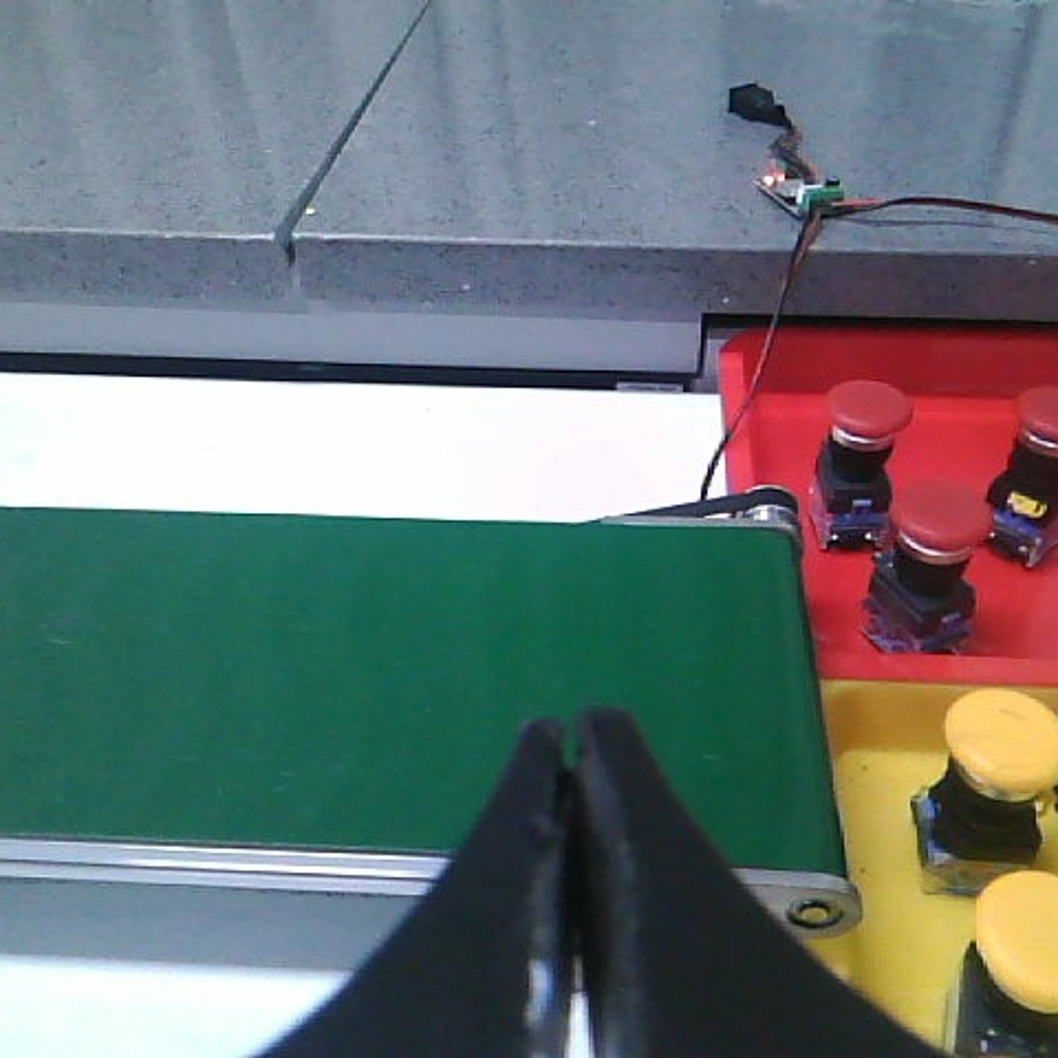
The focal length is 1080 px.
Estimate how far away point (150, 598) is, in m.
0.399
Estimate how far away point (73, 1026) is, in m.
0.354
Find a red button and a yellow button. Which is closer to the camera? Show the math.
Red button: at (867, 408), depth ~ 47.0 cm
Yellow button: at (1048, 942), depth ~ 28.7 cm
Depths: 28.7 < 47.0
Answer: yellow button
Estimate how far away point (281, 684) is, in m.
0.368
